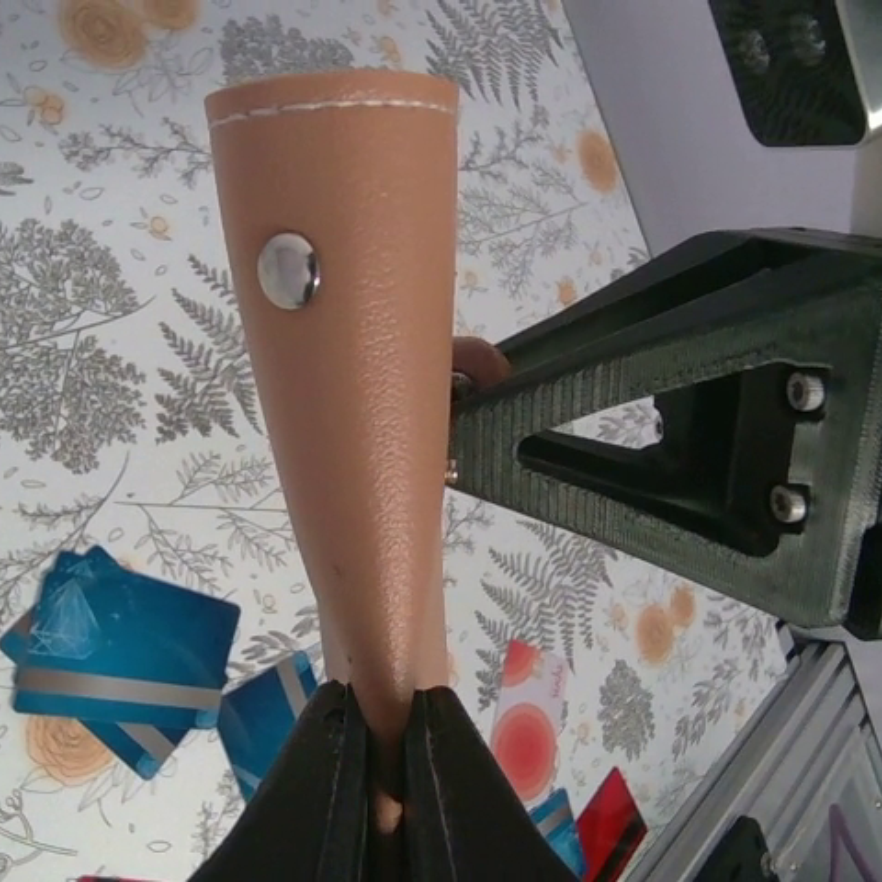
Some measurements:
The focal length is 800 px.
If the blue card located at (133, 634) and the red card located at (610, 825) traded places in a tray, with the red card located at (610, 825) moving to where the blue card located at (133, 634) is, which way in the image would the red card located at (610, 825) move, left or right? Left.
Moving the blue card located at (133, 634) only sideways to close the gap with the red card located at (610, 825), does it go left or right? Right.
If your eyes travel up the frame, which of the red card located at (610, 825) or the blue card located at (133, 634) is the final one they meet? The blue card.
